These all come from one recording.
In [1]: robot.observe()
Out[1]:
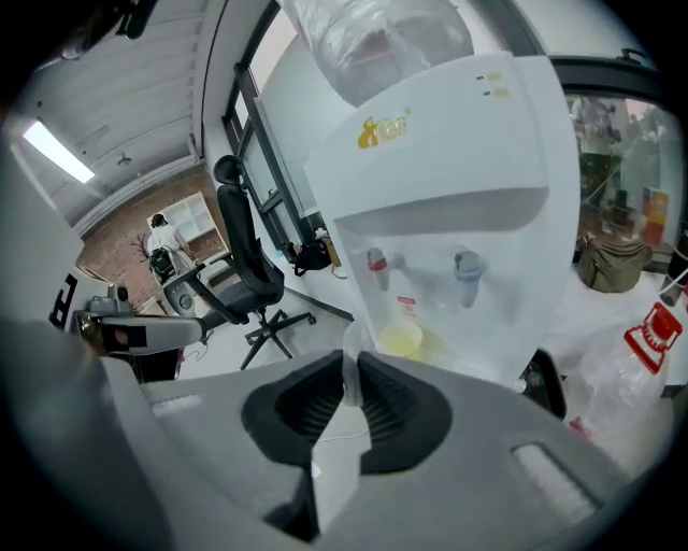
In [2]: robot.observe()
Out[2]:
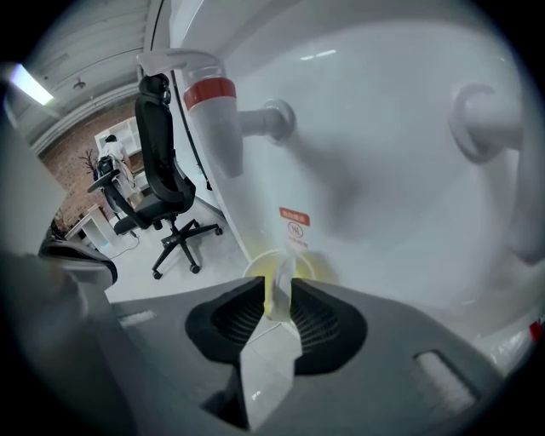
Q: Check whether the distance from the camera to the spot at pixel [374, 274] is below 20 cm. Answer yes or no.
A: Yes.
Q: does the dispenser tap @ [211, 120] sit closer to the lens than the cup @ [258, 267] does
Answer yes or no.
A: Yes.
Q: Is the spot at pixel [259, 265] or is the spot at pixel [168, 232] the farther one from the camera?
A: The spot at pixel [168, 232].
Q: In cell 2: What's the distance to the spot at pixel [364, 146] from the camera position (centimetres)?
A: 5.1 cm.
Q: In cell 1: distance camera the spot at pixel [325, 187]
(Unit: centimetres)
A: 21.3 cm.
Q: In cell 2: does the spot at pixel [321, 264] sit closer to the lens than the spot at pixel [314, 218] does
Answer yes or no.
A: No.
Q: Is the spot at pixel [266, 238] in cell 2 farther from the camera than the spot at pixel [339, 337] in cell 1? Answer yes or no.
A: No.
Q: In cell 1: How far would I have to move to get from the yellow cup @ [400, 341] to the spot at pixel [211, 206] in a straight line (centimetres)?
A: 348.9 cm.
